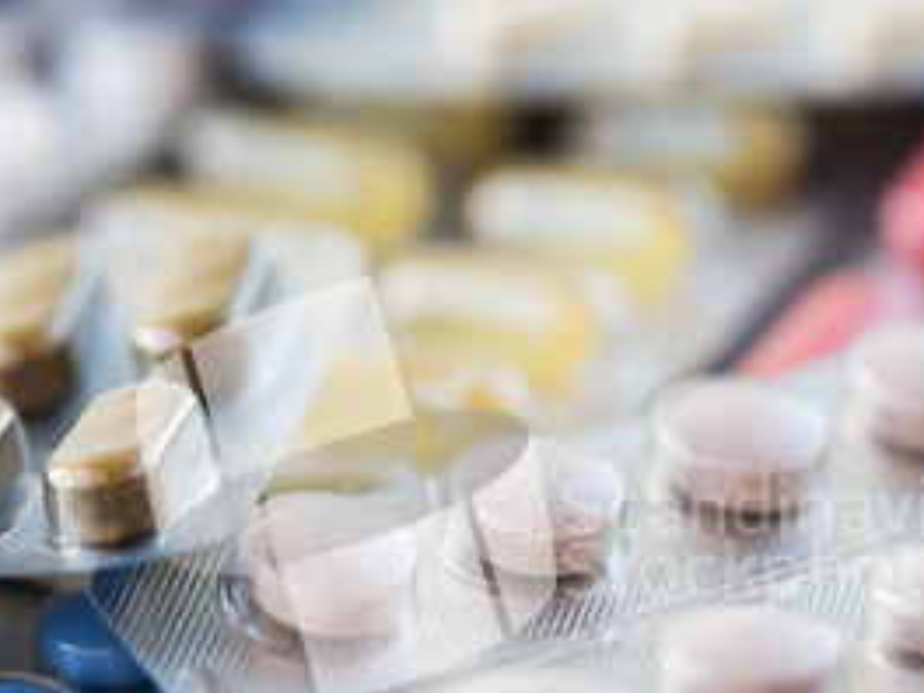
Which one is more distant from the lens: the gold capsule @ x=26, y=327 or the yellow capsule @ x=316, y=169?
(A) the yellow capsule (B) the gold capsule
A
Give the depth of point x=649, y=456 relative to the camera.
(A) 65.1cm (B) 135.1cm (C) 31.4cm (D) 15.1cm
D
How far is the yellow capsule @ x=316, y=169 from the gold capsule @ x=26, y=327?
(A) 7.3cm (B) 4.8cm (C) 11.0cm (D) 16.7cm
B
depth from camera for point x=68, y=677
(A) 3.8cm (B) 14.6cm (C) 7.4cm (D) 1.9cm
B
Depth to point x=708, y=421, please.
(A) 14.9cm (B) 23.7cm
A
Along the viewing direction, how far away is point x=110, y=484?
(A) 3.2cm (B) 13.6cm (C) 8.4cm (D) 5.2cm
B
Give the 3D distance separating point x=708, y=421 and point x=110, y=484.
(A) 3.3cm (B) 10.0cm (C) 5.8cm
A
